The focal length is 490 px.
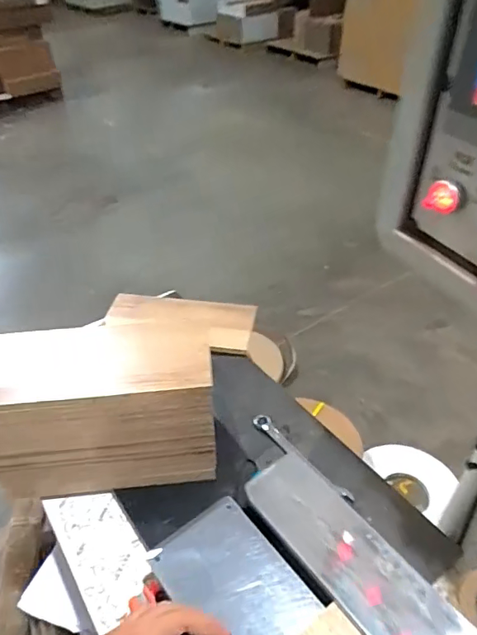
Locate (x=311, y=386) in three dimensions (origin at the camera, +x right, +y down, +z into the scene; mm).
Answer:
(298, 281, 2009)

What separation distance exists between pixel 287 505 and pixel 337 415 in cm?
121.2

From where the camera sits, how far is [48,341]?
0.655m

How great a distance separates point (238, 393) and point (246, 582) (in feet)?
1.153

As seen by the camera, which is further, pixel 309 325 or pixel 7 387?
pixel 309 325

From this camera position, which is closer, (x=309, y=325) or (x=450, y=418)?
(x=450, y=418)

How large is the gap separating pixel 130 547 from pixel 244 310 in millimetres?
498

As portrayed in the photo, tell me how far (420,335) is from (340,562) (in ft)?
5.672

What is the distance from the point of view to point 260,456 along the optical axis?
75.2 cm

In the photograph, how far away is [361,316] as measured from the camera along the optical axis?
2.275m

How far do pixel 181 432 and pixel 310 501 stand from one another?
187 millimetres

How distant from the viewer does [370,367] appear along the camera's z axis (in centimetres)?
205.5

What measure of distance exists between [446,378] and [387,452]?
41.9cm

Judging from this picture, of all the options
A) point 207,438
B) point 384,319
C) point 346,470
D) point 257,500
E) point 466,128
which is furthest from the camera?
point 384,319

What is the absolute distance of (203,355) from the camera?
625 mm

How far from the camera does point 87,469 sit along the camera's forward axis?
67.4cm

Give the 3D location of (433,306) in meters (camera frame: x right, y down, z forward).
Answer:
(0.867, -0.050, 2.186)

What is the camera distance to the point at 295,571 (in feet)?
1.813

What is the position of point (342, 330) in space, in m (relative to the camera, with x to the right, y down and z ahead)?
(0.468, 0.058, 2.222)

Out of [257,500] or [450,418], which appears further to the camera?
[450,418]

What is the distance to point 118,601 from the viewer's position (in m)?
0.619

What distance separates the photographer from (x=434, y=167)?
46.0cm

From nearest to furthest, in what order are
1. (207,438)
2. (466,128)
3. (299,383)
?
(466,128) < (207,438) < (299,383)
